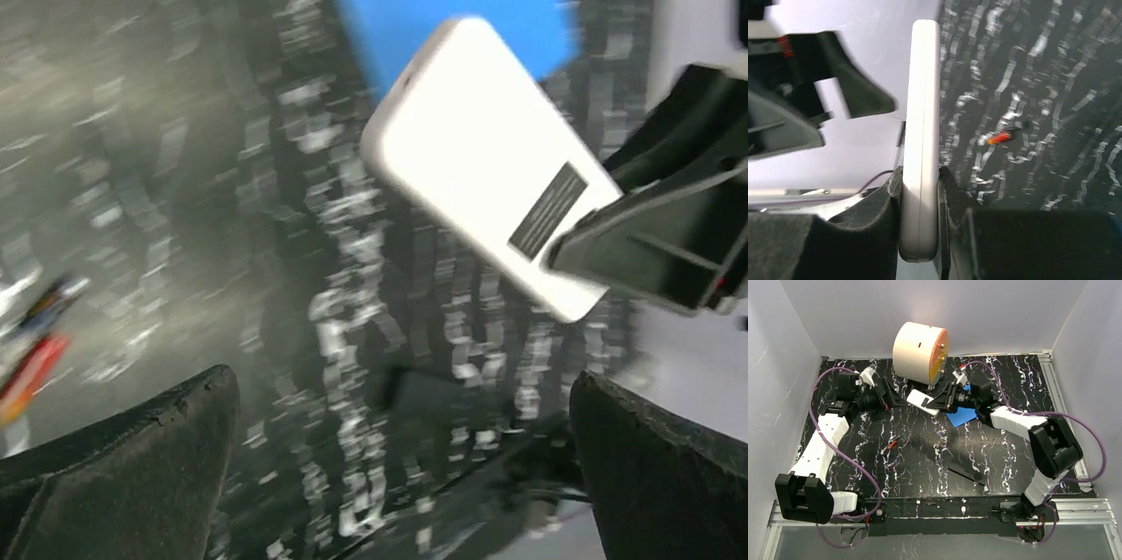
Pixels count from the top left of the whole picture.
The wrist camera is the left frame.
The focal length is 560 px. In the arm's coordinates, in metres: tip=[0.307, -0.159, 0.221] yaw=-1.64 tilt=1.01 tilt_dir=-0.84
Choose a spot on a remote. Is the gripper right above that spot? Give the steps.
Remote: at (481, 154)
Spot straight below the gripper: (111, 286)
Offset right in the image ≈ 0.051 m
Offset up in the image ≈ 0.061 m
Image right, in the arm's axes = (cos(yaw), sin(yaw)) = (cos(-1.64), sin(-1.64)) = (-0.069, -0.998)
Image up, in the arm's axes = (-sin(yaw), cos(yaw)) = (0.998, -0.069)
Move = offset right * image right + offset up * image up = 0.051 * (-0.069, -0.998) + 0.061 * (0.998, -0.069) = (0.057, -0.055) m
Target = tip + move = (0.307, -0.159) + (0.057, -0.055) = (0.364, -0.214) m
Length of the move = sqrt(0.057^2 + (-0.055)^2) = 0.079 m
Lined up (within 0.02 m)? 0.079 >= 0.02, so no
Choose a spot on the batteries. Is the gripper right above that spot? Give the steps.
Batteries: at (35, 359)
Spot straight below the gripper: (111, 286)
Offset right in the image ≈ -0.038 m
Offset up in the image ≈ -0.030 m
Image right, in the arm's axes = (cos(yaw), sin(yaw)) = (cos(-1.64), sin(-1.64)) = (-0.069, -0.998)
Image up, in the arm's axes = (-sin(yaw), cos(yaw)) = (0.998, -0.069)
Move = offset right * image right + offset up * image up = -0.038 * (-0.069, -0.998) + (-0.030) * (0.998, -0.069) = (-0.027, 0.040) m
Target = tip + move = (0.307, -0.159) + (-0.027, 0.040) = (0.280, -0.119) m
Length of the move = sqrt((-0.027)^2 + 0.040^2) = 0.048 m
Lined up (within 0.02 m)? 0.048 >= 0.02, so no
